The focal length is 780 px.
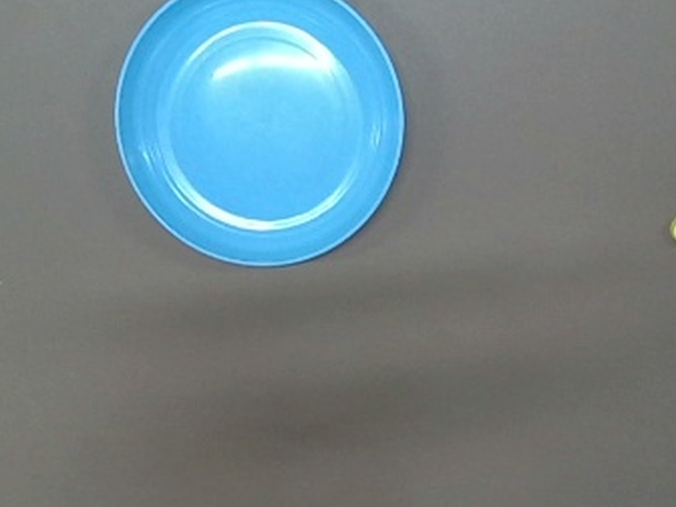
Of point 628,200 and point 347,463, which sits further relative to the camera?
point 347,463

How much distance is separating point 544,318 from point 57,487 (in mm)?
403

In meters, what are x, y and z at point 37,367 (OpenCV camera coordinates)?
(-0.229, 0.087, 0.594)

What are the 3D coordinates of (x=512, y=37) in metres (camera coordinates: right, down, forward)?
(0.122, -0.151, 0.550)

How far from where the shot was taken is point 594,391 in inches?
23.50

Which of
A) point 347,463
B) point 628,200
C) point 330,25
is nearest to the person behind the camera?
point 330,25

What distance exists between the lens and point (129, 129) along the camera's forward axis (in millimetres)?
545

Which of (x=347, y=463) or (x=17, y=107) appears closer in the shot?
(x=17, y=107)

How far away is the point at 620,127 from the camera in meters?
0.561

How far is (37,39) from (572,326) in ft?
1.440

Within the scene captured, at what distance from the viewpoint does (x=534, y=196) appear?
570 millimetres

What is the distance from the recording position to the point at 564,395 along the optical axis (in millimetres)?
598

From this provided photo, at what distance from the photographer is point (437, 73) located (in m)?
0.555

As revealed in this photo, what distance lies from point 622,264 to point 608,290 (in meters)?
0.022

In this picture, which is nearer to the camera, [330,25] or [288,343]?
[330,25]

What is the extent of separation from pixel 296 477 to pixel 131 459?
0.130 metres

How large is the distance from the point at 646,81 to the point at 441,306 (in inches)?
8.59

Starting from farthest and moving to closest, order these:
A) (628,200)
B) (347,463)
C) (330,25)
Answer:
(347,463) → (628,200) → (330,25)

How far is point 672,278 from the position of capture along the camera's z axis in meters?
0.581

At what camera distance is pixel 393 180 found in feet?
1.854

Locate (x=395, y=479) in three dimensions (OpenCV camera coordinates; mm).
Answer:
(46, 180, 610)

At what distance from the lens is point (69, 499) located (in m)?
0.614

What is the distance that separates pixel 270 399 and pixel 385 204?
0.174 meters
